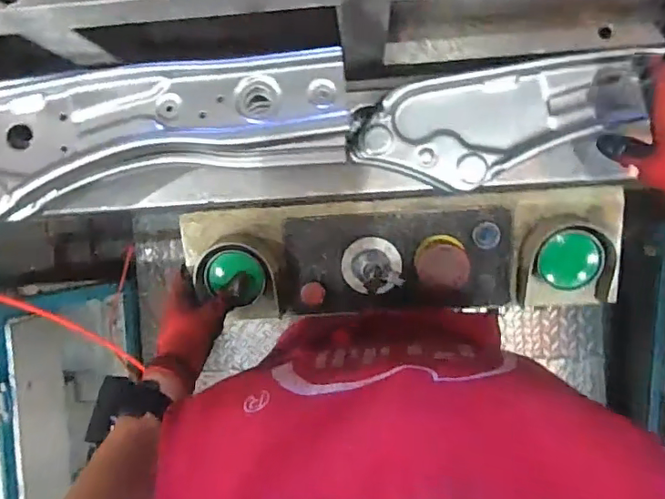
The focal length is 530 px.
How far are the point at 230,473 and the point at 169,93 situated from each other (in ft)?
1.172

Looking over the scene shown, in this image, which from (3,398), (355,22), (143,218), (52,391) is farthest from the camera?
(143,218)

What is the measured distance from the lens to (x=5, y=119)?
1.593 ft

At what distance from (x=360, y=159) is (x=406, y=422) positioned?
36.0 centimetres

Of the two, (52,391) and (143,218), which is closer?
(52,391)

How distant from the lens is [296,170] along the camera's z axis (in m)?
0.580

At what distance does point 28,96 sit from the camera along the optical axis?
48.5cm

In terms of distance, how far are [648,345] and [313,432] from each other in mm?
1400

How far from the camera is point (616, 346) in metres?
1.447

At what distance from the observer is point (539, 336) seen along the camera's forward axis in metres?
1.340

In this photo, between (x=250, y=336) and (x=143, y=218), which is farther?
(x=143, y=218)

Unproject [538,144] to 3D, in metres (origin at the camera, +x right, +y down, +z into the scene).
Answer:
(0.207, -0.105, 0.531)

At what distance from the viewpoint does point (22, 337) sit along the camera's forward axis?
38.78 inches

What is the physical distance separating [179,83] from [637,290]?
134.8 cm

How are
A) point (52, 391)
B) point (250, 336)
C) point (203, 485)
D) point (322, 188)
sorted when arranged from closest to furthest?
point (203, 485), point (322, 188), point (250, 336), point (52, 391)

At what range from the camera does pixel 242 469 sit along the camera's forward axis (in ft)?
0.820

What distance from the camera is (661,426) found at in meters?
1.349

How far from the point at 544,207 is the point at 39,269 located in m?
1.464

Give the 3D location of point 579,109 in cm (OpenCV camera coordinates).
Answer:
(24.6, -13.9, 52.8)

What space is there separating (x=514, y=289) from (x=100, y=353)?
43.53 inches

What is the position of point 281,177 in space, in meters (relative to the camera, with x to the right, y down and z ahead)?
(-0.056, -0.080, 0.586)

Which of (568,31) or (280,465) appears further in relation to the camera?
(568,31)

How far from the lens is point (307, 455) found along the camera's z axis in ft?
0.820
